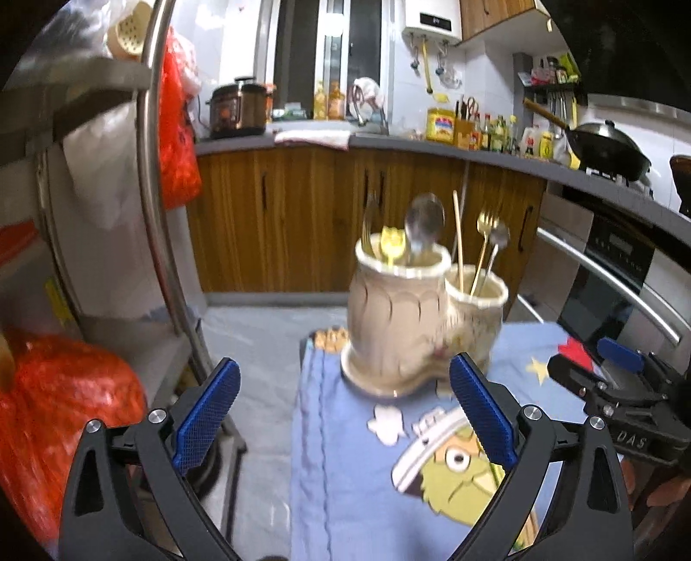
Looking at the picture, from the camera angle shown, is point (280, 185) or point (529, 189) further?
point (280, 185)

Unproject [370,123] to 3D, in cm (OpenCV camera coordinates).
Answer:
(12.9, -86.8, 123.6)

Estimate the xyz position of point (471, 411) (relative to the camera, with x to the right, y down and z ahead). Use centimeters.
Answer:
(4.8, 4.8, 8.5)

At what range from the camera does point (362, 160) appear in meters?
0.942

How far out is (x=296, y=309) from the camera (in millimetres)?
1260

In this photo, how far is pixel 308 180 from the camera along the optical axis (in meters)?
0.966

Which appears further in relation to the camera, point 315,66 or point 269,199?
point 315,66

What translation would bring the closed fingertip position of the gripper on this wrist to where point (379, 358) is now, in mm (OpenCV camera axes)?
(31, 31, 102)

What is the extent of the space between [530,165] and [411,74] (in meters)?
1.109

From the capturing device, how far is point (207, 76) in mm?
867

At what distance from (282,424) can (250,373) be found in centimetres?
25.4

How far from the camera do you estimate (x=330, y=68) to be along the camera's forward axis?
1.256 meters

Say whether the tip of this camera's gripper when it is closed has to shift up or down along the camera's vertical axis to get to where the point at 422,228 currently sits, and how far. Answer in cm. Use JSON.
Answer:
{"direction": "up", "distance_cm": 8.8}

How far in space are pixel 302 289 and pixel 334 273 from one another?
0.170 meters

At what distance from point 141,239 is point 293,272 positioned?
66.3 cm

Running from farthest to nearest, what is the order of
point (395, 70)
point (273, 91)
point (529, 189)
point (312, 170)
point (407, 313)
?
point (273, 91) → point (395, 70) → point (312, 170) → point (529, 189) → point (407, 313)

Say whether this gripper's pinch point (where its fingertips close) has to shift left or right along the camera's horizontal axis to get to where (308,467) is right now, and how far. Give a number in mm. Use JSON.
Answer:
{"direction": "left", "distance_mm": 33}

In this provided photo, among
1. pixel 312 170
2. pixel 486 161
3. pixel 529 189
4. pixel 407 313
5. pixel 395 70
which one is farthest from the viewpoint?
pixel 395 70

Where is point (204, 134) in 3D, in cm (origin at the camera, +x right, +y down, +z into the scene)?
(-65.3, -69.8, 95.9)

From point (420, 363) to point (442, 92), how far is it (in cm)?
166.1

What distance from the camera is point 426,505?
159 mm

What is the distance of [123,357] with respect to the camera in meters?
0.319

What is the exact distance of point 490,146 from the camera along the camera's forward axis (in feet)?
3.556

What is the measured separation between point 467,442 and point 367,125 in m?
1.442

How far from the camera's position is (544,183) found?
552mm

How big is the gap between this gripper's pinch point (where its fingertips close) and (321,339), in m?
0.215

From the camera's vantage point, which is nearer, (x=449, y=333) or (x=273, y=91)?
(x=449, y=333)
